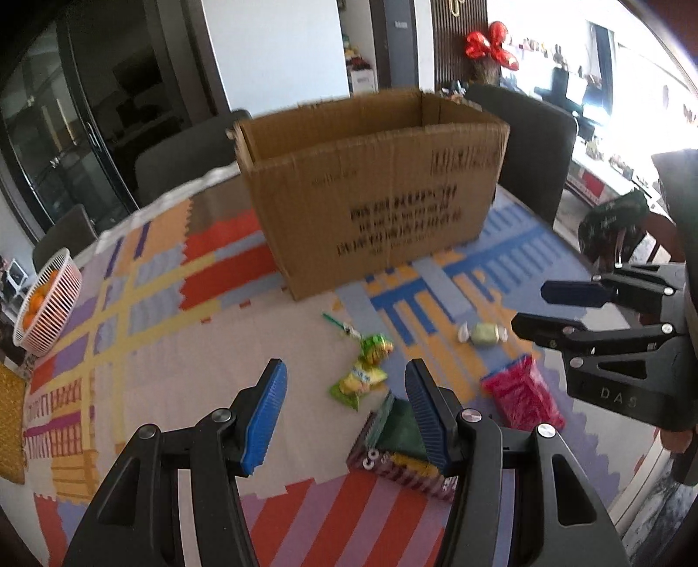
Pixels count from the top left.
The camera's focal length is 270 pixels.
Q: Estimate how far from the lens the spot at pixel column 296, row 290 is. Answer in mm. Leave out the unit.
A: 253
Q: Is the spot at pixel column 323, row 378 or the spot at pixel column 287, row 92 the nearer one?
A: spot at pixel column 323, row 378
Q: Let me know the depth of the spot at pixel column 410, row 75. Answer in mm. Leave out the unit.
A: 2243
Q: The spot at pixel column 391, row 355 and the spot at pixel column 410, row 75: distance (mm)? Leave out the unit.
A: 3375
Q: How far is the spot at pixel column 391, row 355 from where the picture was taken (mm)? Leave out the unit.
A: 225
